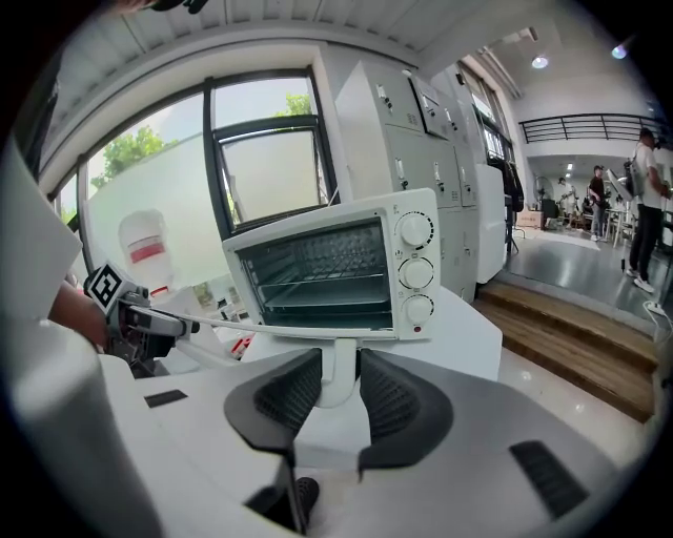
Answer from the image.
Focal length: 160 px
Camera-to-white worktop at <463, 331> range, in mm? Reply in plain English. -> Estimated at 280 millimeters.
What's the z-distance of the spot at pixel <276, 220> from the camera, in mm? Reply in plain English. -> That's 1174 millimeters.
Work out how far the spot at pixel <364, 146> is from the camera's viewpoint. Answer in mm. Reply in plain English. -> I'd say 754 millimeters.
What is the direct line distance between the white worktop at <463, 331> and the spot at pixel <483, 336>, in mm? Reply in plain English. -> They're about 45 millimeters apart.
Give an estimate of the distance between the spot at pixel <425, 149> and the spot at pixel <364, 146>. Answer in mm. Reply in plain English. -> Close to 341 millimeters.
